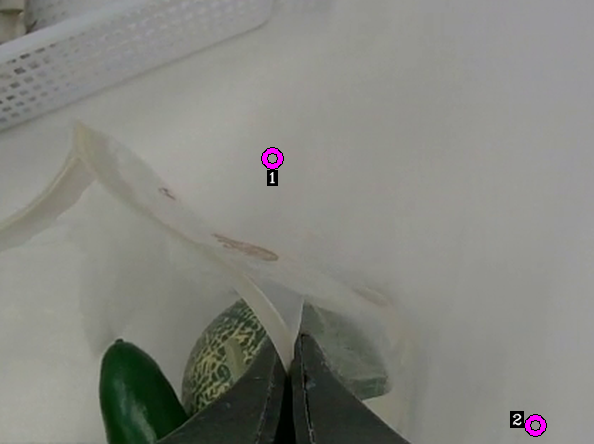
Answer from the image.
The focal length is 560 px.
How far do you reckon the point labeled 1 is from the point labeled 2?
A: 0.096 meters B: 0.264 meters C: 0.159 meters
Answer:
B: 0.264 meters
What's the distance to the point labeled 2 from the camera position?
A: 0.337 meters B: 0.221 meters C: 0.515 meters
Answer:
A: 0.337 meters
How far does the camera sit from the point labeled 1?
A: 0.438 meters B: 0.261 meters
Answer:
A: 0.438 meters
